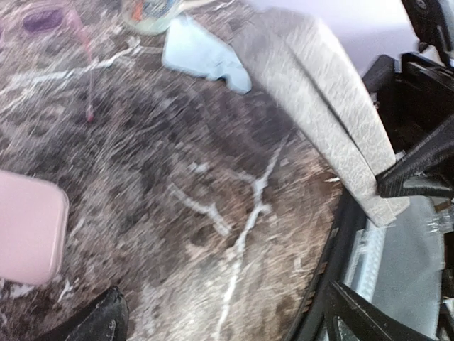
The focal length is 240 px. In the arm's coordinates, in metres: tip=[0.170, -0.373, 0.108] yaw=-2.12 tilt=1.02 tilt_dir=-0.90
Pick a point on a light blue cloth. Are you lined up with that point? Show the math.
Light blue cloth: at (194, 52)
Going straight down, the gripper lands at: (164, 296)
Gap right in the picture ≈ 0.008 m
Gap up in the picture ≈ 0.292 m
Picture right, in the arm's axes = (cos(yaw), sin(yaw)) = (cos(-2.12), sin(-2.12)) = (-0.522, -0.853)
Picture up, in the arm's axes = (-sin(yaw), cos(yaw)) = (0.853, -0.522)
Move = gap right * picture right + gap up * picture up = 0.008 * (-0.522, -0.853) + 0.292 * (0.853, -0.522) = (0.245, -0.159) m
New position = tip + move = (0.170, -0.373) + (0.245, -0.159) = (0.415, -0.532) m
Length of the move = sqrt(0.245^2 + (-0.159)^2) = 0.292 m
Lined up (within 0.02 m)? 0.292 >= 0.02, so no
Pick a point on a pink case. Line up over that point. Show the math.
Pink case: at (33, 205)
Going straight down, the gripper lands at: (164, 296)
Gap right in the picture ≈ -0.102 m
Gap up in the picture ≈ 0.044 m
Picture right, in the arm's axes = (cos(yaw), sin(yaw)) = (cos(-2.12), sin(-2.12)) = (-0.522, -0.853)
Picture up, in the arm's axes = (-sin(yaw), cos(yaw)) = (0.853, -0.522)
Move = gap right * picture right + gap up * picture up = -0.102 * (-0.522, -0.853) + 0.044 * (0.853, -0.522) = (0.091, 0.064) m
New position = tip + move = (0.170, -0.373) + (0.091, 0.064) = (0.261, -0.309) m
Length of the move = sqrt(0.091^2 + 0.064^2) = 0.111 m
Already lined up (within 0.02 m)? 0.111 >= 0.02, so no
